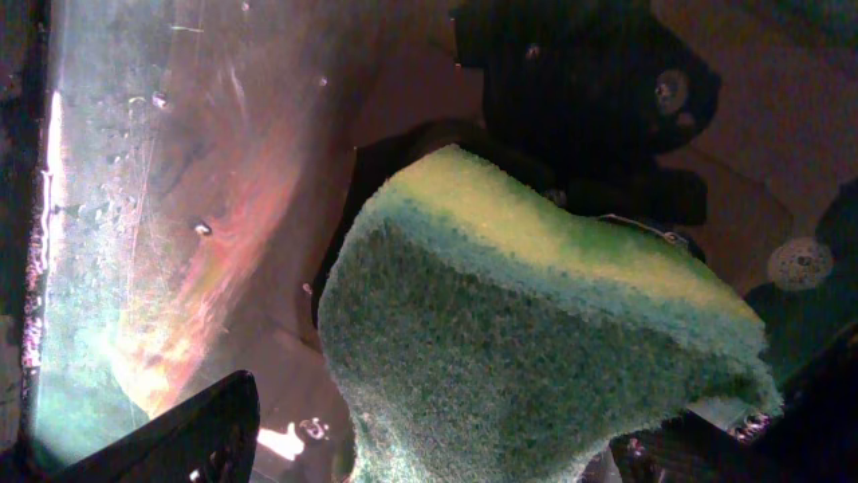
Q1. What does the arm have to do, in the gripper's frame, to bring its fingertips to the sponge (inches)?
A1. right: 0.6 inches, up: 1.3 inches, back: 0.8 inches

